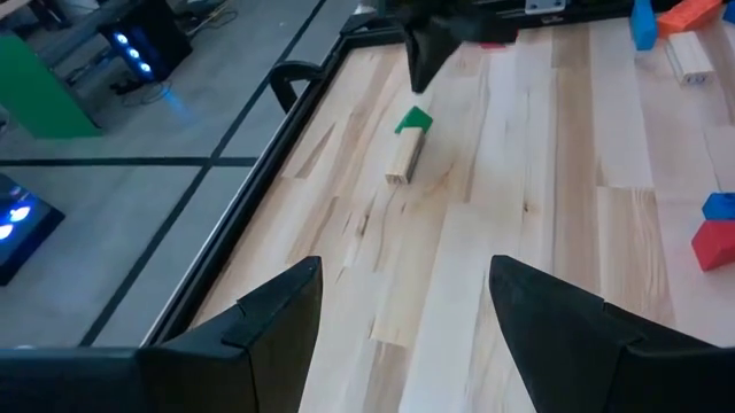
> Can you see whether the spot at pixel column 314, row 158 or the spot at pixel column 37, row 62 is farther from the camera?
spot at pixel column 37, row 62
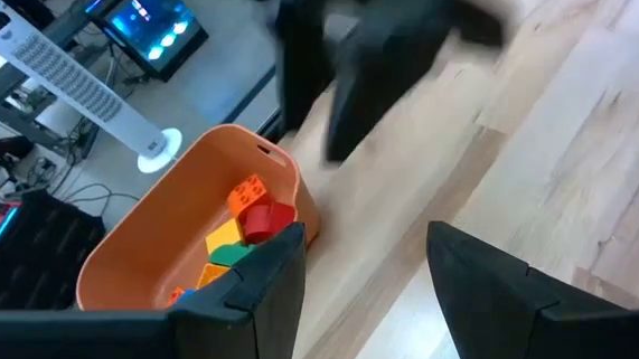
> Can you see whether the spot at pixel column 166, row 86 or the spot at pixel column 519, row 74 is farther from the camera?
spot at pixel column 166, row 86
